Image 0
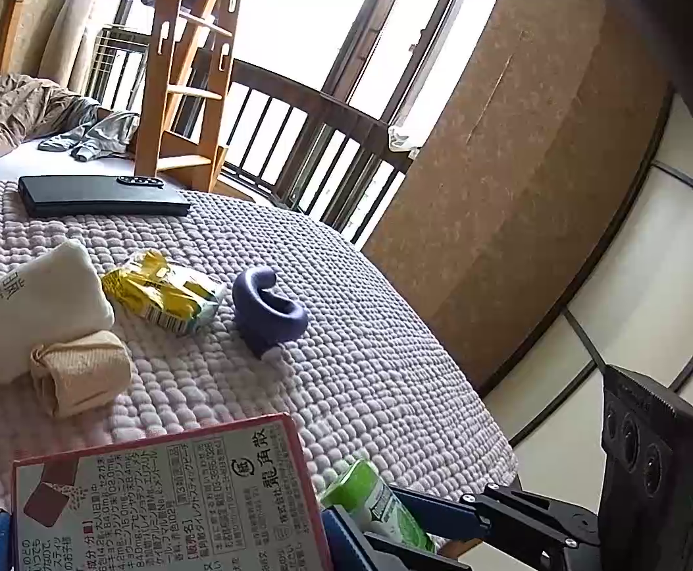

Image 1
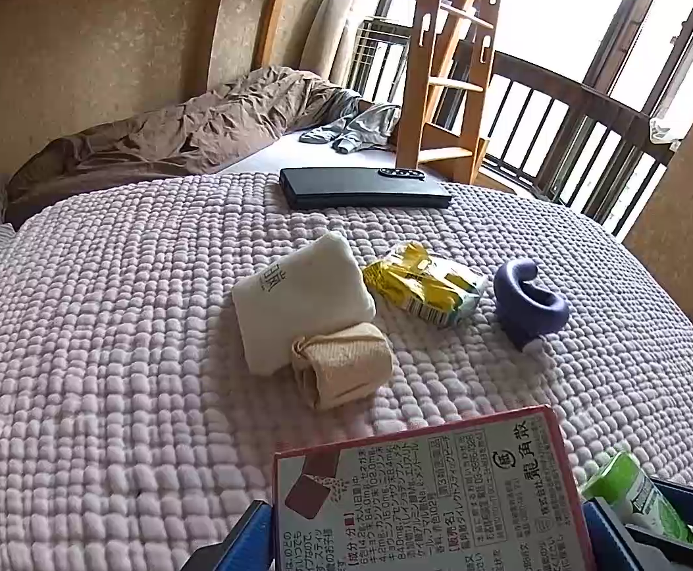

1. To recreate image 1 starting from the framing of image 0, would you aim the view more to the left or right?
left
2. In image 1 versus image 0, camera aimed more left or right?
left
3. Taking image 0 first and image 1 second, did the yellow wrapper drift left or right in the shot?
right
